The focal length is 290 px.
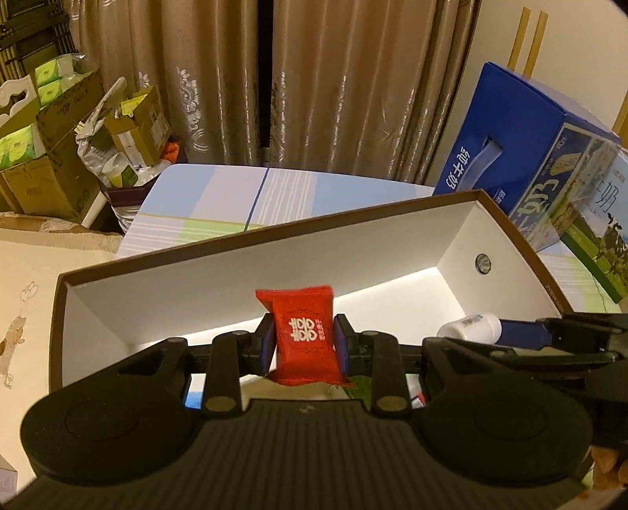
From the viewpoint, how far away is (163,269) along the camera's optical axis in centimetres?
16.7

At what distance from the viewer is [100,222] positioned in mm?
793

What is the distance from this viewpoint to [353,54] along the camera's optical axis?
3.189 ft

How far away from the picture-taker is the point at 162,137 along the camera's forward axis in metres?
0.780

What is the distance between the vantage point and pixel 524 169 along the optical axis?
0.182 meters

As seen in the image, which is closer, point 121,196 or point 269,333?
point 269,333

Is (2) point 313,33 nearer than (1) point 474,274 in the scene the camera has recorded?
No

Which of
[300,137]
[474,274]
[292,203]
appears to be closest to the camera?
[474,274]

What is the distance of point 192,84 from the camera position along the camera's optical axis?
3.717 feet

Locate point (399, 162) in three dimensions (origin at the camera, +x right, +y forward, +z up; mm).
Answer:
(454, 1350, 424)

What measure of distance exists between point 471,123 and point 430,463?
0.271m

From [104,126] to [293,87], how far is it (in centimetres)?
76.4

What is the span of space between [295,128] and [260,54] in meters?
0.383

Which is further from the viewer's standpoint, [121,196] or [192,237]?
[121,196]

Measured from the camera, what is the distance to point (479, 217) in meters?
0.237

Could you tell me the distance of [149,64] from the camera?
39.51 inches

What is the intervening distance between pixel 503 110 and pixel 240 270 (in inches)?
9.65

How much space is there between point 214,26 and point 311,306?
1226 mm

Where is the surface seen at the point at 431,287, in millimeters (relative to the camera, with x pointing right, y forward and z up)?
(136, 298, -43)

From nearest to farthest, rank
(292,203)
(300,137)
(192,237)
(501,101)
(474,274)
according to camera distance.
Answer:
(501,101) → (474,274) → (192,237) → (292,203) → (300,137)

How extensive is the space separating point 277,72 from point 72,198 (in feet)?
2.975

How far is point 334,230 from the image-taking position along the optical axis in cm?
19.6

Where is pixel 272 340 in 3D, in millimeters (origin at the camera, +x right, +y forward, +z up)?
(-16, 130, -42)
